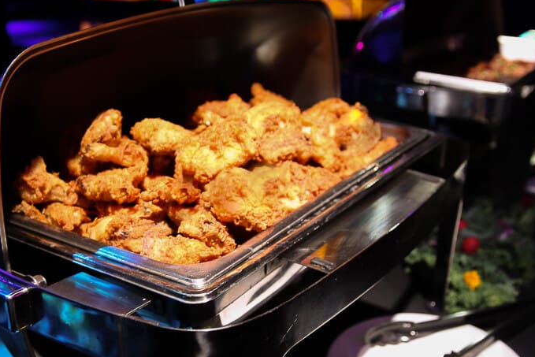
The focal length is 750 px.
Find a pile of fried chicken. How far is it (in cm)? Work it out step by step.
Position in the image: (201, 174)
Edge pixels: (13, 210), (394, 138)
Apparent size = √((394 - 13)² + (210 - 138)²) = 388 px
Real size ≈ 44.3 cm
Distance = focal length · real size / apparent size = 750 · 44.3 / 388 = 85.6 cm
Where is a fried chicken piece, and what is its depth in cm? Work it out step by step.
Position in the image: (264, 192)
Edge pixels: (202, 202), (339, 177)
Apparent size = √((339 - 202)² + (202 - 177)²) = 139 px
Real size ≈ 15.7 cm
Distance = focal length · real size / apparent size = 750 · 15.7 / 139 = 84.7 cm
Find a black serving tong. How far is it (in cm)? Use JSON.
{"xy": [446, 321], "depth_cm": 102.5}
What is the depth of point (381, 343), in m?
1.001
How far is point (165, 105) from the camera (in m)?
0.992
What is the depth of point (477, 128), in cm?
131.9
